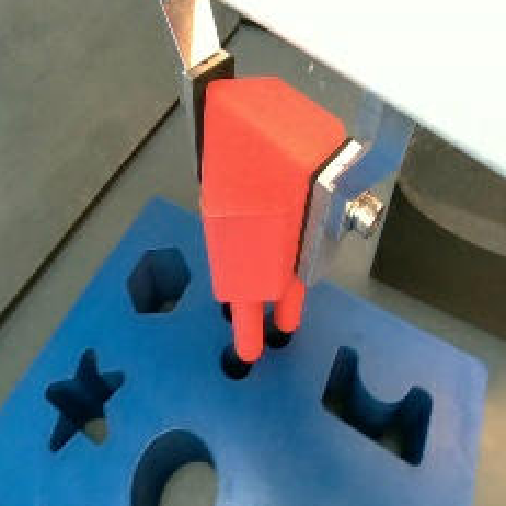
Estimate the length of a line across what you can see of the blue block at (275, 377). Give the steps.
Physical span ≈ 25.0 cm
Edge pixels: (25, 377), (485, 377)
Span in the image = 485 - 25 = 460 px
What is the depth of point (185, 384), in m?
0.186
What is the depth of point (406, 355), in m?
0.182
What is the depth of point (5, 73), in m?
0.277
